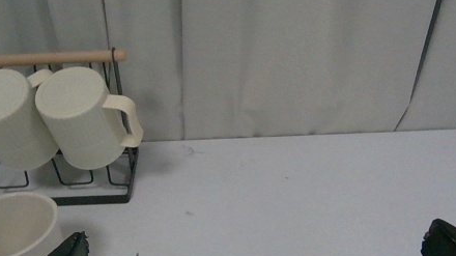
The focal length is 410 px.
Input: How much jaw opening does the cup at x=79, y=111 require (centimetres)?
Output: 8.6 cm
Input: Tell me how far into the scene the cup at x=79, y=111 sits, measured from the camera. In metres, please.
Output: 0.421 m
